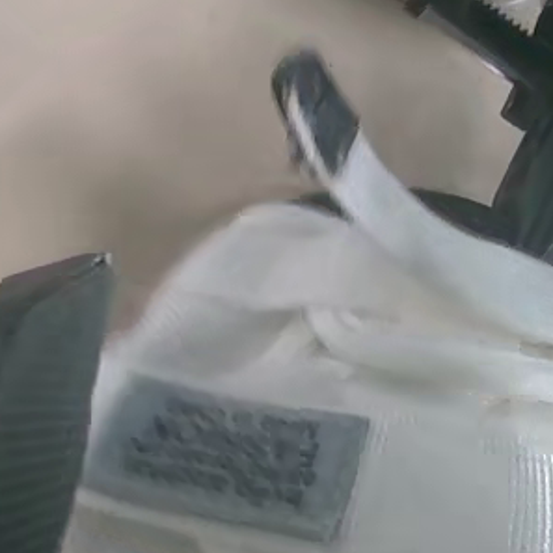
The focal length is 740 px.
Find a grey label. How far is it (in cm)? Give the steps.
Position in the image: (181, 449)
Endpoints: (104, 431), (353, 482)
Apparent size = sqrt((353 - 104)**2 + (482 - 431)**2) = 254 px
True size ~ 3.8 cm
Distance = focal length * true size / apparent size = 740 * 3.8 / 254 = 11.1 cm
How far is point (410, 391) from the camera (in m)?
0.12
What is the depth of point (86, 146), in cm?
19.5
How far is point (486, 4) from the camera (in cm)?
19.5
